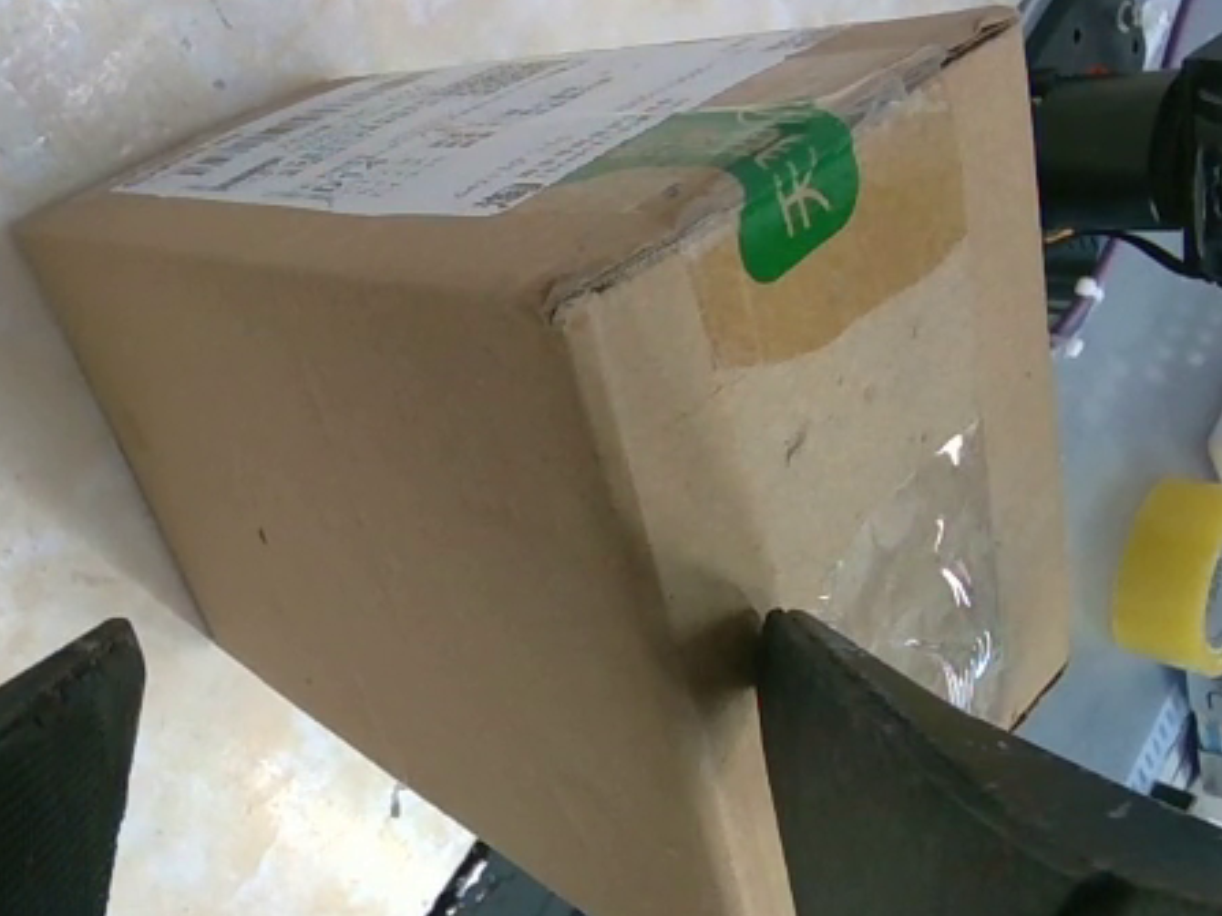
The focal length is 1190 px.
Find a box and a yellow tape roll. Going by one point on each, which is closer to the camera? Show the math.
Box: pixel (559, 340), depth ≈ 12.2 cm
Yellow tape roll: pixel (1204, 537), depth ≈ 63.5 cm
Compare the depths: 12.2 < 63.5
Closer: box
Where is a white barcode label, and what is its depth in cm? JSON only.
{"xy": [471, 162], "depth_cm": 17.1}
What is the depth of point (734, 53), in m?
0.180
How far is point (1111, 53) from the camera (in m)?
0.524
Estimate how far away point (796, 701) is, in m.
0.132
